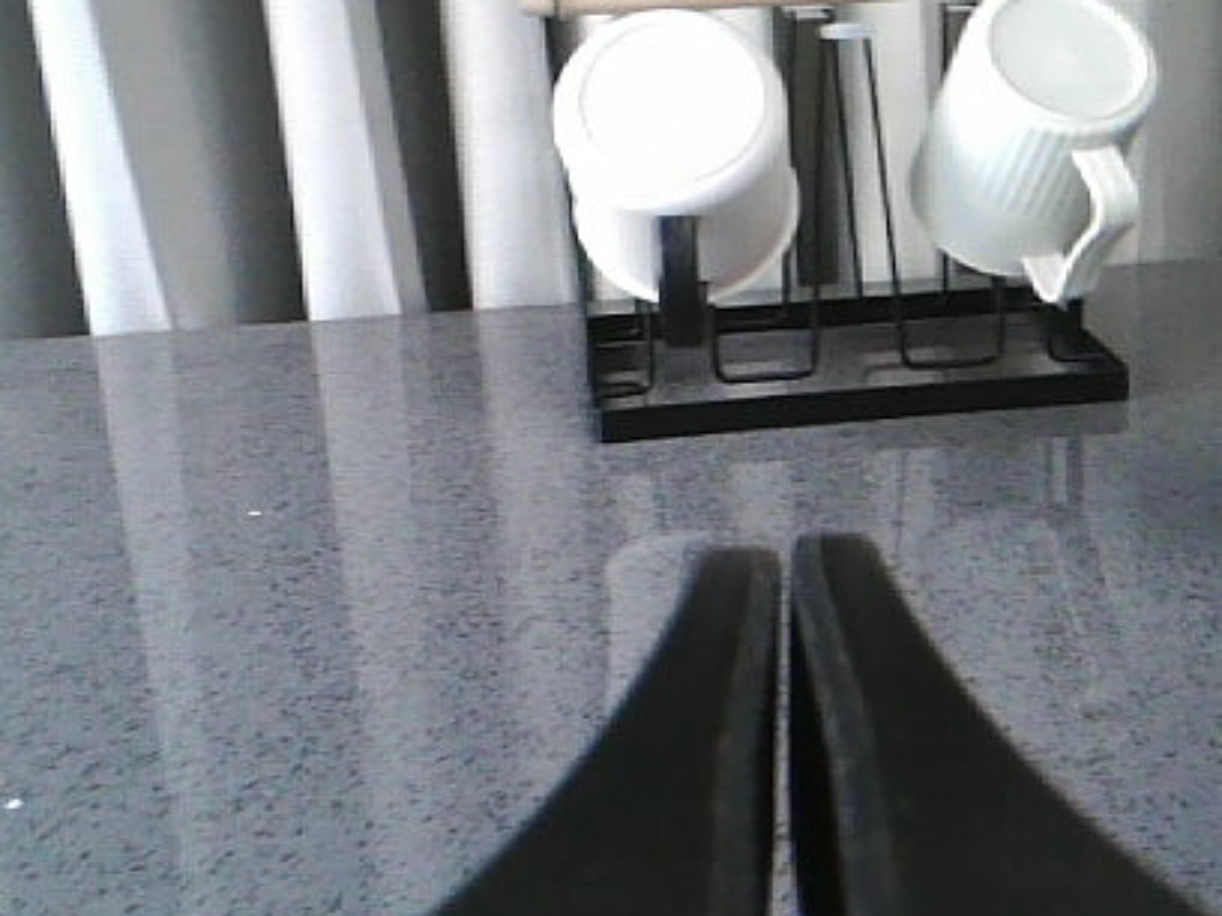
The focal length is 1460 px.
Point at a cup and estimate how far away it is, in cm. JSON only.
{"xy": [1016, 178], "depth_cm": 55.6}
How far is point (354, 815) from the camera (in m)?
0.360
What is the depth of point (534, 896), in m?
0.069
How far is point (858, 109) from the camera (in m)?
0.717
